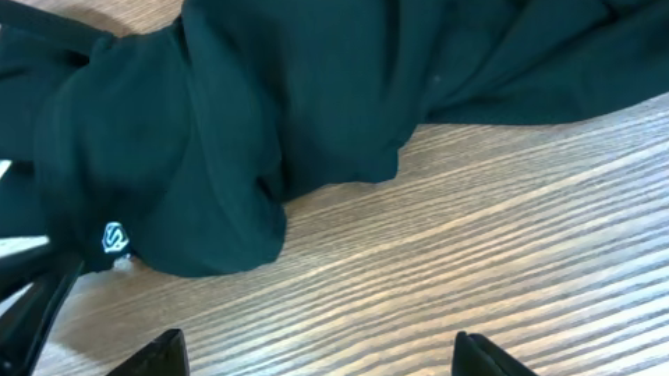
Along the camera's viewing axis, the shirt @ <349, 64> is 217 mm out.
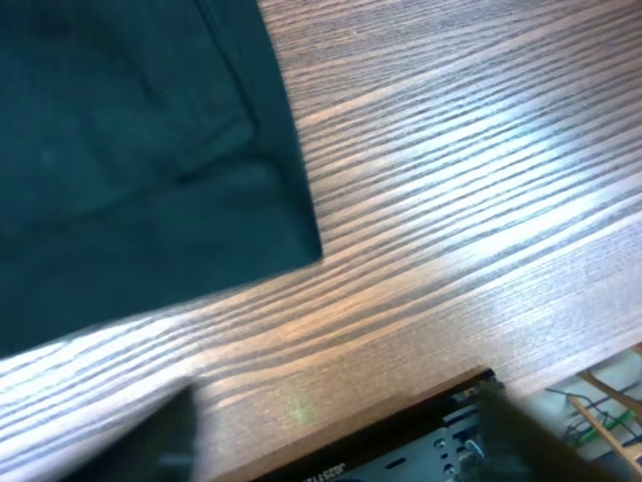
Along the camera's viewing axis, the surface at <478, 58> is 202 mm out.
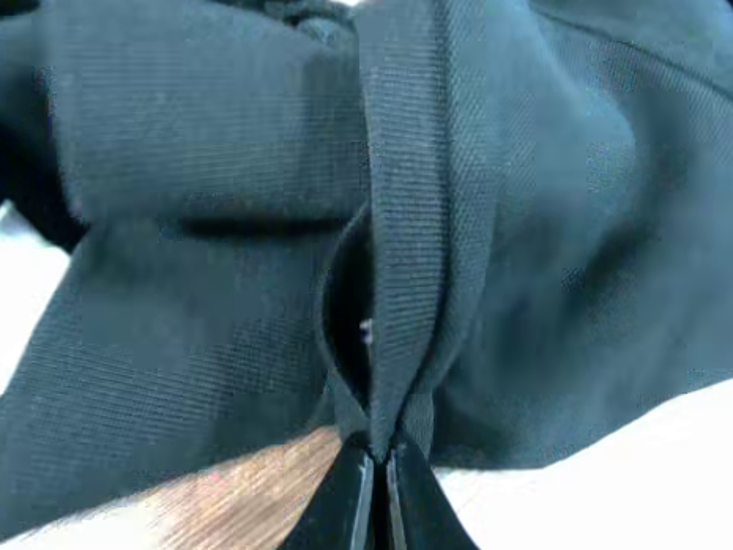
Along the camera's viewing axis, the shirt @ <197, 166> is 88 mm out.
